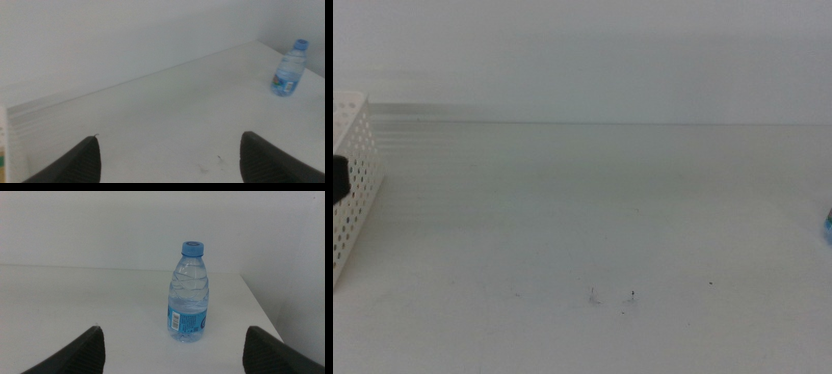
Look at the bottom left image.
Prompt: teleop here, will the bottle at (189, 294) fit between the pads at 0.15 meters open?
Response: yes

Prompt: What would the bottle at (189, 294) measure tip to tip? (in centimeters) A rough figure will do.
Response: 16

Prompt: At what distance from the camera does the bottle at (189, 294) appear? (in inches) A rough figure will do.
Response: 14

